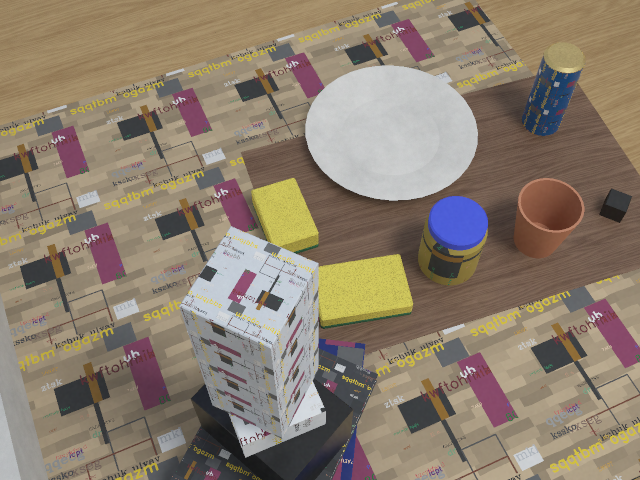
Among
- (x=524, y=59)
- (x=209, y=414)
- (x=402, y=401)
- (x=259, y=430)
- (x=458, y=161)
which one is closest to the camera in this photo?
(x=259, y=430)

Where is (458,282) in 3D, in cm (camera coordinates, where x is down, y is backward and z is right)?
(5.2, -96.4, 17.0)

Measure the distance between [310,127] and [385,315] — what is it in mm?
299

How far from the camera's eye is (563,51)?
3.274 ft

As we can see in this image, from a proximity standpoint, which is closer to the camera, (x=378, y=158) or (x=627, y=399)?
(x=627, y=399)

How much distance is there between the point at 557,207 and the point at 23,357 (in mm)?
675

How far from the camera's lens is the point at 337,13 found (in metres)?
2.46

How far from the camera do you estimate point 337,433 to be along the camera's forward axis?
29.64 inches

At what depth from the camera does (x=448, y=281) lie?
959 millimetres

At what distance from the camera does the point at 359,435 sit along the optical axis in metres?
0.88

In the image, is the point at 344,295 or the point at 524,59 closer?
the point at 344,295

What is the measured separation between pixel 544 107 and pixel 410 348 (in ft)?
1.24

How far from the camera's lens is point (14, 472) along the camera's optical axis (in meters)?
0.74

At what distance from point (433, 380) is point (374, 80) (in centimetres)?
45.6

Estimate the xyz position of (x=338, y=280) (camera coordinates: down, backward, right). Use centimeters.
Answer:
(4.9, -94.7, 2.2)

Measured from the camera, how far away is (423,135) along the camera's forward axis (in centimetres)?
109.2

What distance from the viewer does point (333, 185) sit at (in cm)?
105.3
